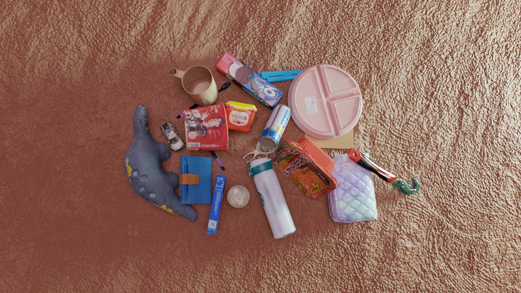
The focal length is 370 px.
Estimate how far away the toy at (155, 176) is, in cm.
101.6
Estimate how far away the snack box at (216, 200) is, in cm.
101.9
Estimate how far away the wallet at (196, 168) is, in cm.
102.5
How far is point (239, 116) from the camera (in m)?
1.025
